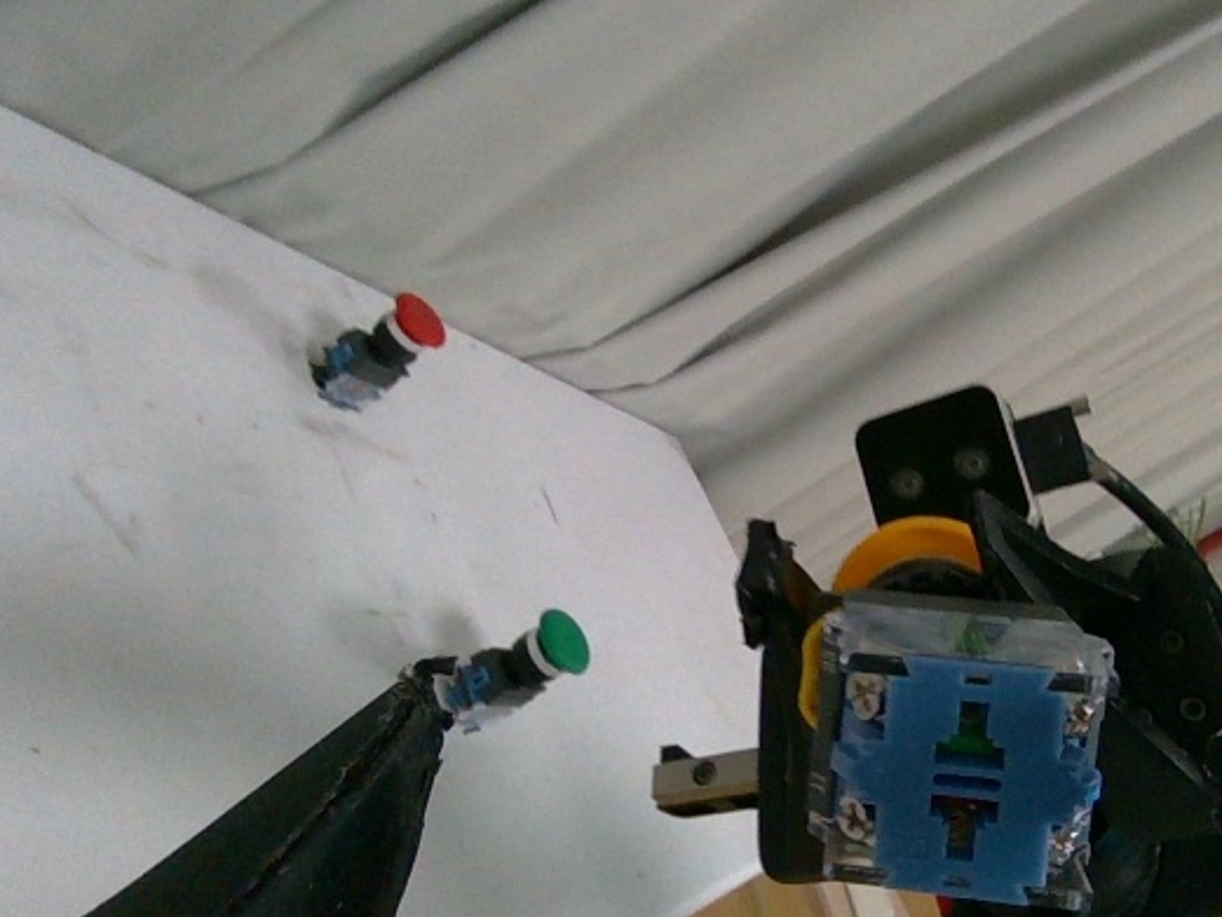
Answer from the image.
1. Give the depth of the table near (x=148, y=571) relative to the camera. Answer in a sentence.
The z-distance from the camera to the table is 38.7 cm.
2. Width across the red-capped switch near (x=378, y=350), please. Answer in a sentence.
The physical width of the red-capped switch near (x=378, y=350) comes out to 3.7 cm.
3. How far off is the red-capped switch near (x=378, y=350) from whoever took this picture? Answer in a sentence.
From where the picture was taken, the red-capped switch near (x=378, y=350) is about 54.7 cm away.
4. Measure the straight-line distance from the table to the green-capped switch near (x=512, y=669). Answer in a sentence.
In the real scene, the table and the green-capped switch near (x=512, y=669) are separated by 17.6 cm, point to point.
